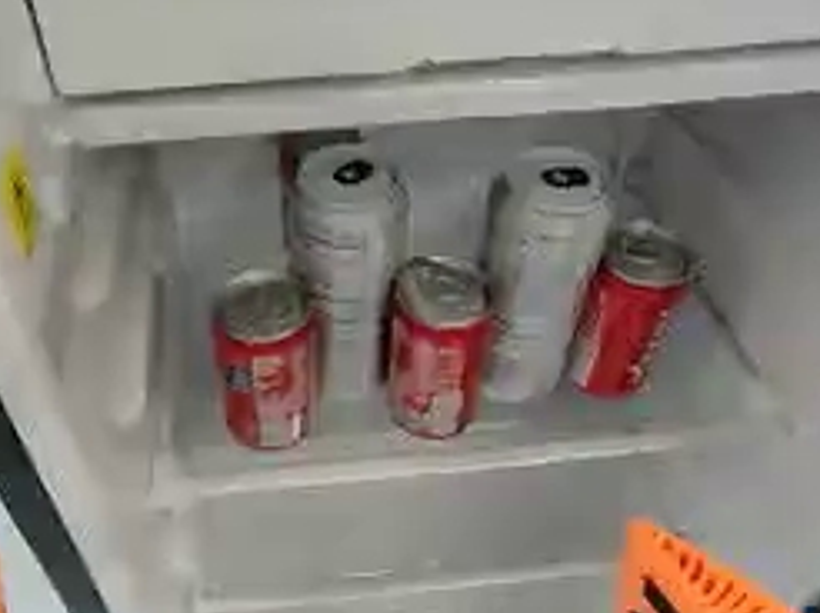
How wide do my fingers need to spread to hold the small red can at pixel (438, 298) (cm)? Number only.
5.1
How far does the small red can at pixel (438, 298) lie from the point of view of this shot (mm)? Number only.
431
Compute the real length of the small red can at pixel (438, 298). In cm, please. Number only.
10.5
